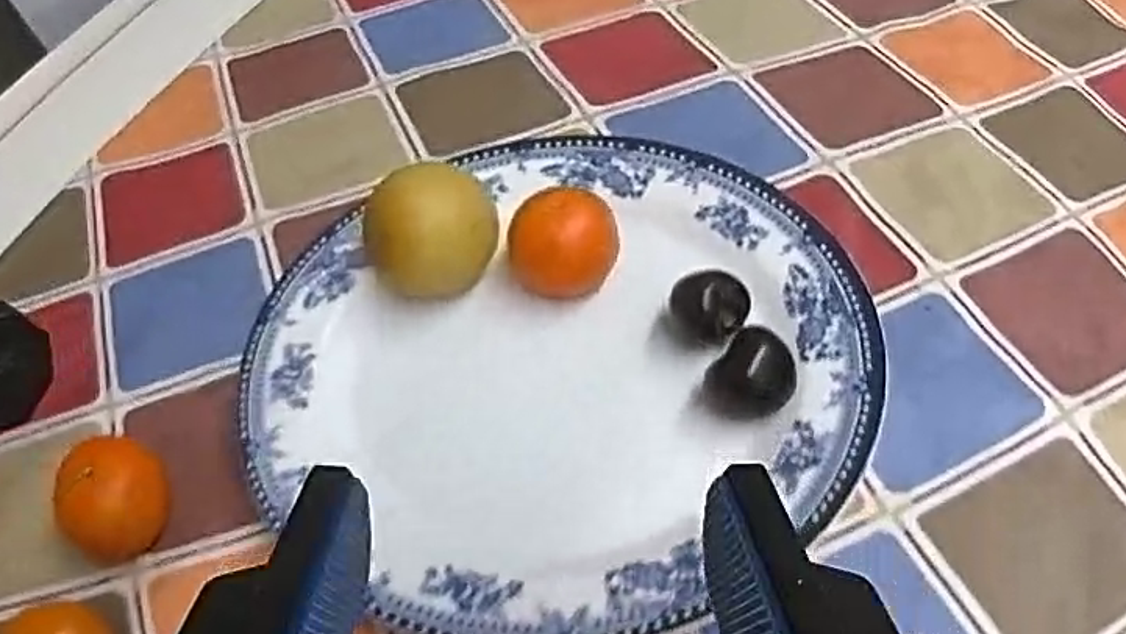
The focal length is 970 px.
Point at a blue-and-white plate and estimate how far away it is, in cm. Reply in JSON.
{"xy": [534, 450], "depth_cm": 30.5}
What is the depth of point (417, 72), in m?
0.47
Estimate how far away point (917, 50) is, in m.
0.45
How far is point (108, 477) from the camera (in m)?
0.28
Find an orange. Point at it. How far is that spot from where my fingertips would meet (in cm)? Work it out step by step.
Where the fingertips would meet: pixel (544, 498), depth ≈ 12.9 cm
Orange: pixel (561, 245), depth ≈ 33.5 cm
Forward = object depth − fingertip depth = 33.5 − 12.9 = 20.6 cm
Right of the fingertips ≈ 0.8 cm
Down from the fingertips ≈ -3.2 cm
Straight-line distance = √(forward² + right² + down²) = √(20.6² + 0.8² + (-3.2)²) = 20.9 cm
